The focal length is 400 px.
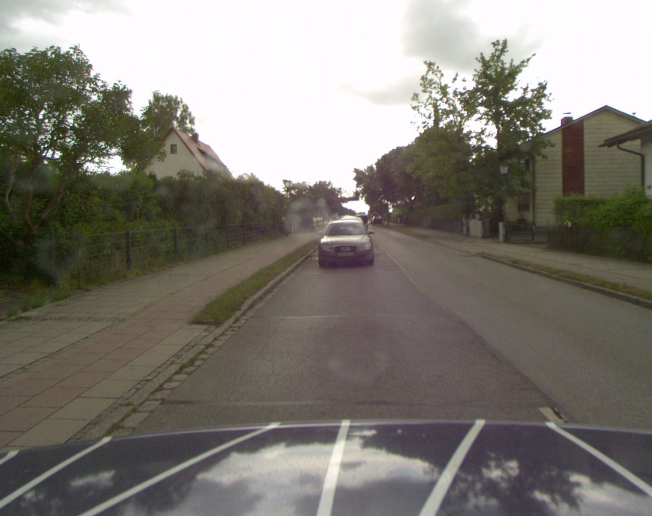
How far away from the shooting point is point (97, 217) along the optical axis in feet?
34.3

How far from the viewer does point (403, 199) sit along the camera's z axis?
57.3 m

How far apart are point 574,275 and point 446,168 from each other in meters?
16.1

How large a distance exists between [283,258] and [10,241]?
8.01 metres

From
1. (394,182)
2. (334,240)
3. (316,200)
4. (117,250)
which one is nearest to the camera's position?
(117,250)

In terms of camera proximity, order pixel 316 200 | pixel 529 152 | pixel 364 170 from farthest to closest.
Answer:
pixel 364 170 > pixel 316 200 > pixel 529 152

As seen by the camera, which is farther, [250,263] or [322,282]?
[250,263]

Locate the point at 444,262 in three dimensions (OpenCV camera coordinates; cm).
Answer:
(416, 13, 1375)

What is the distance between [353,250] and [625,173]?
24621mm

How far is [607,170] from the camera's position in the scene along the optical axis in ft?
84.4

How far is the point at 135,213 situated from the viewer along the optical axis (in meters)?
12.1

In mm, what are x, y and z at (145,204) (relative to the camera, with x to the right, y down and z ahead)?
(-5796, -1761, 13061)

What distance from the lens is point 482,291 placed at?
8503 millimetres

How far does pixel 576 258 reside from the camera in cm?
1313

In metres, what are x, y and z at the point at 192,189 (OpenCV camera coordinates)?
(-5.11, -2.66, 15.41)

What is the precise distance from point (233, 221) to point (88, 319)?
12.2 meters

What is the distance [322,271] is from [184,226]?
5476mm

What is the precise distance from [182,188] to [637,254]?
48.3ft

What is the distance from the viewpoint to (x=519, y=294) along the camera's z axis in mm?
8087

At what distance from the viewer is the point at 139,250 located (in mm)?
10970

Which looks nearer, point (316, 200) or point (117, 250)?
point (117, 250)

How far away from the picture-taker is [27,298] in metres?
7.78
